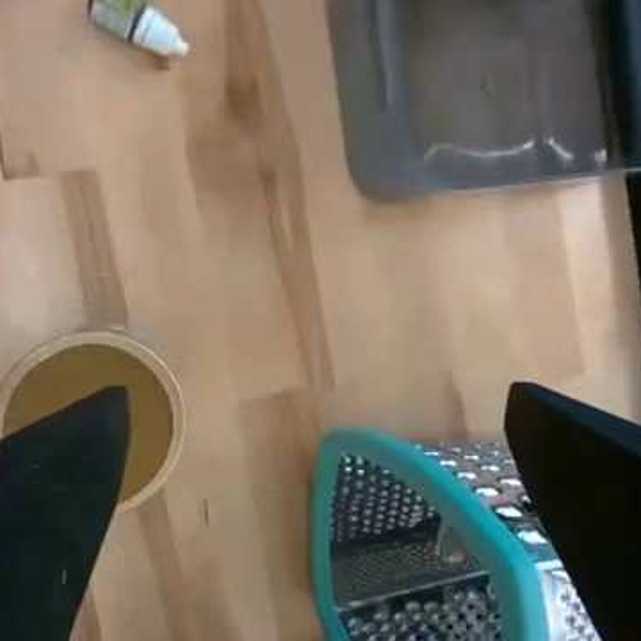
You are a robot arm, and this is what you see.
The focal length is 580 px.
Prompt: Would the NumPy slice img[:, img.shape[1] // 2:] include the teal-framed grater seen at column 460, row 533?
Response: yes

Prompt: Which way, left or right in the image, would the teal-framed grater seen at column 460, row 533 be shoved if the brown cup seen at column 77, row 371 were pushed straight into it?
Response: right

